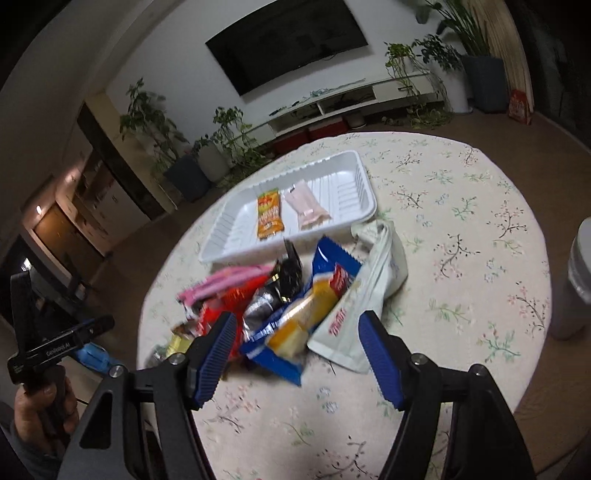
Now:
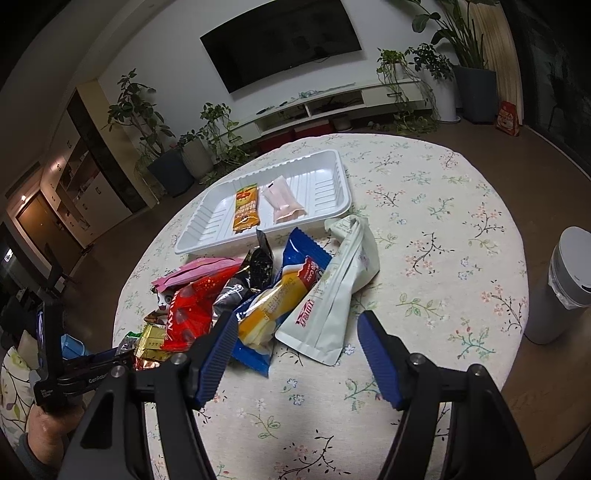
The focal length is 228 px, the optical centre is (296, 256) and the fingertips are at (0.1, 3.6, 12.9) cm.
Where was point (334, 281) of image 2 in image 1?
[366, 289]
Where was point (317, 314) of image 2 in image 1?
[349, 322]
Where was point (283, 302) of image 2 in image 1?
[315, 312]
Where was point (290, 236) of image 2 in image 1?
[318, 244]
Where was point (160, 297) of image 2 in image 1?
[188, 308]
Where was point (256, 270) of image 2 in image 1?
[286, 280]
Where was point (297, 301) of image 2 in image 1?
[329, 310]
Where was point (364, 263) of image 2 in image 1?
[394, 270]
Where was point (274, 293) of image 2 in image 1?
[305, 303]
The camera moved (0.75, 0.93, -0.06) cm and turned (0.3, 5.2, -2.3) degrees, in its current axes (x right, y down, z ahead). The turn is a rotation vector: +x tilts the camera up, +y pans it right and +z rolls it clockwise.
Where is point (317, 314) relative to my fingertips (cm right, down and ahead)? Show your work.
Same point in image 1: (349, 322)
Lens distortion: too large to triangulate
Estimated depth ≈ 16.9 cm
Right of the camera = (x − centre x) × depth / focal length = (317 − 296) × 16.9 / 228 = 1.6 cm
Down from the camera = (y − centre y) × depth / focal length = (314 − 256) × 16.9 / 228 = 4.3 cm
Offset = (right, down, depth) − fingertips = (1.6, 4.3, 16.9) − (0.1, 3.6, 12.9) = (1.5, 0.7, 4.0) cm
Is that point where the fingertips would close? no
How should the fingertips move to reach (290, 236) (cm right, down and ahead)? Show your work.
Same point in image 1: (318, 244)
Lens distortion: small
Corrected for the turn = (318, 244) rotated by (-0.3, -5.2, 2.3) degrees = (298, 246)
Parallax in y = 246 − 236 = 10 px
Pixels from centre = 246 − 256 = -10 px
Depth = (focal length × move down − pixels from centre × move ahead) / parallax = (228 × 0.93 − (-10) × (-0.06)) / 10 = (212.04 − 0.6) / 10 = 211.44 / 10 = 21.1 cm
Right of the camera = (x − centre x) × depth / focal length = (290 − 296) × 21.1 / 228 = -0.6 cm
Down from the camera = (y − centre y) × depth / focal length = (236 − 256) × 21.1 / 228 = -1.9 cm
Offset = (right, down, depth) − fingertips = (-0.6, -1.9, 21.1) − (0.1, 3.6, 12.9) = (-0.7, -5.5, 8.2) cm
Is that point where the fingertips would close? no
